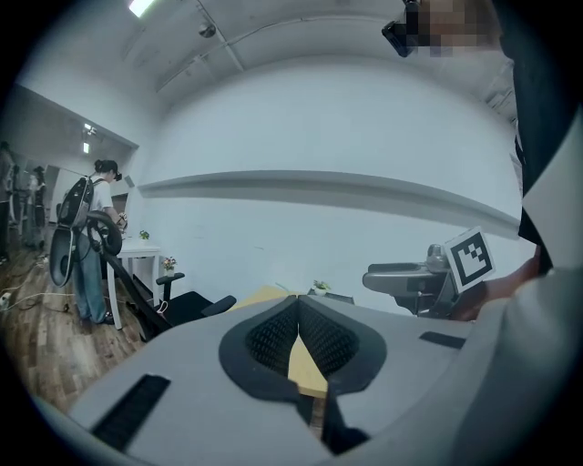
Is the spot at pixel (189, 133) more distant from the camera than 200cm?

no

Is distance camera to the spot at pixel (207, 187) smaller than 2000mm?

yes

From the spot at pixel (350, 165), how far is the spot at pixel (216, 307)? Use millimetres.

Around 1105mm.

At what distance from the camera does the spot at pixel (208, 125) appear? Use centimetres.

The depth is 102.2cm.

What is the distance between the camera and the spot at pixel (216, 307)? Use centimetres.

The spot at pixel (216, 307) sits about 66.0cm away.

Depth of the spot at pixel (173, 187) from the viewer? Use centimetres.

It's 124.0cm away.

